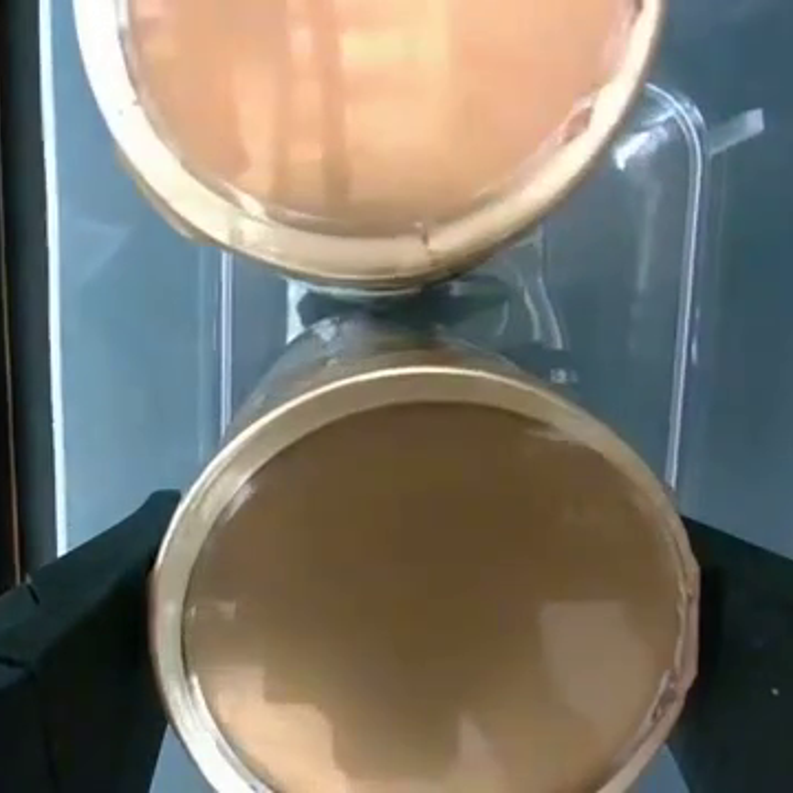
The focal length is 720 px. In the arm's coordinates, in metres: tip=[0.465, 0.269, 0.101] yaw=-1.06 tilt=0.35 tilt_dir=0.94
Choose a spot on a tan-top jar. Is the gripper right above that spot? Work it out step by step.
Tan-top jar: pixel (421, 595)
Spot straight below the gripper: (394, 526)
Error right in the picture ≈ 0.004 m
Error up in the picture ≈ 0.000 m
Picture right, in the arm's axes = (cos(yaw), sin(yaw)) = (cos(-1.06), sin(-1.06)) = (0.489, -0.872)
Picture up, in the arm's axes = (-sin(yaw), cos(yaw)) = (0.872, 0.489)
Move = error right * picture right + error up * picture up = 0.004 * (0.489, -0.872) + 0.000 * (0.872, 0.489) = (0.002, -0.003) m
New position = tip + move = (0.465, 0.269) + (0.002, -0.003) = (0.467, 0.266) m
Distance to move = sqrt(0.002^2 + (-0.003)^2) = 0.004 m
Lined up (within 0.02 m)? 0.004 < 0.02, so yes
